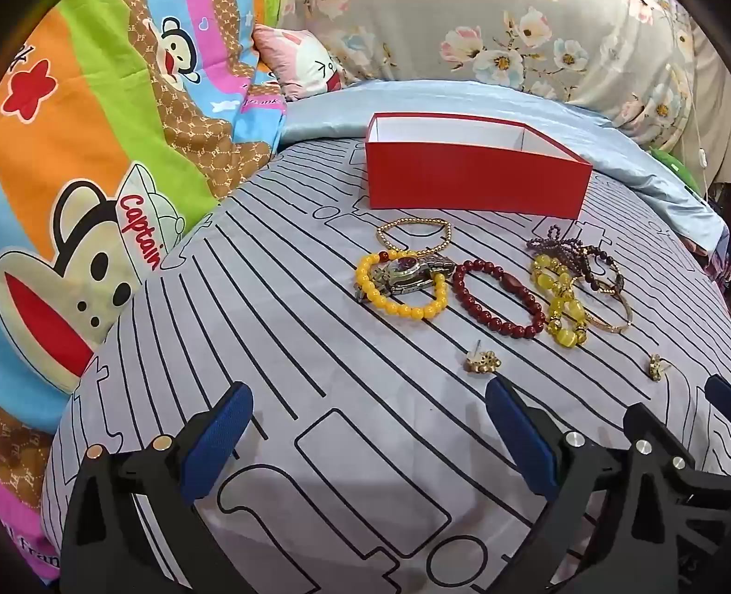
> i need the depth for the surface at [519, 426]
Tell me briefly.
The camera is separated from the surface at [519, 426] by 80 millimetres.
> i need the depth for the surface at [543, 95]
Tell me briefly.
The camera is separated from the surface at [543, 95] by 814 millimetres.
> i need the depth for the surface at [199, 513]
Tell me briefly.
The camera is separated from the surface at [199, 513] by 89 millimetres.
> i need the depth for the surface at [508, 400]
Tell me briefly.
The camera is separated from the surface at [508, 400] by 91 millimetres.
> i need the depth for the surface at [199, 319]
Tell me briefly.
The camera is separated from the surface at [199, 319] by 177 millimetres.
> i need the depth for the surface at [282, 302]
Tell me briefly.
The camera is separated from the surface at [282, 302] by 183 millimetres.
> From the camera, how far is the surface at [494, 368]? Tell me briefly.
The range from the camera to the surface at [494, 368] is 135 millimetres.
